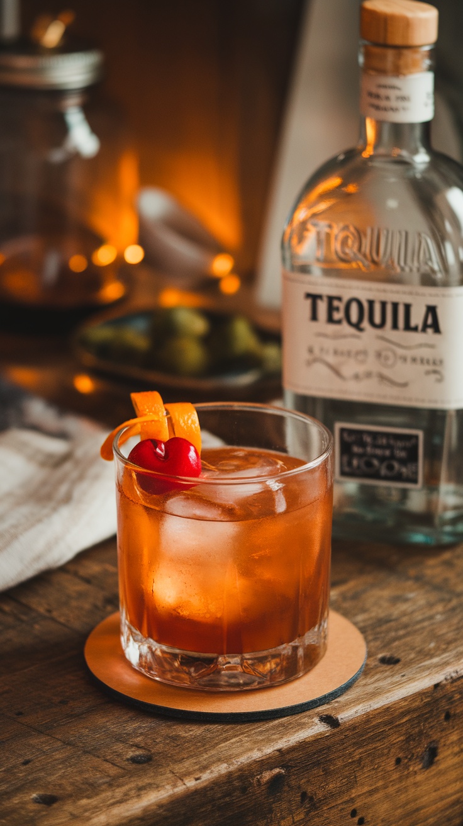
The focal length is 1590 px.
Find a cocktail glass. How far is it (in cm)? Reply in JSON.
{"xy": [228, 552], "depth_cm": 55.6}
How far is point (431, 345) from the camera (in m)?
0.659
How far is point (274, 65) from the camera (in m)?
1.085
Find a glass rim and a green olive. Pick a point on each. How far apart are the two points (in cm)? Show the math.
Glass rim: at (238, 479), depth ≈ 54.8 cm
Green olive: at (178, 323), depth ≈ 91.9 cm
Difference in the image plane ≈ 8.2 cm
Depth difference = 91.9 − 54.8 = 37.1 cm
Total distance = √(difference in the image plane² + depth difference²) = √(8.2² + 37.1²) = 38.0 cm
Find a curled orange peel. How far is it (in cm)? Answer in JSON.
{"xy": [156, 422], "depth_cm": 57.9}
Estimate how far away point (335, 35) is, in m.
0.978
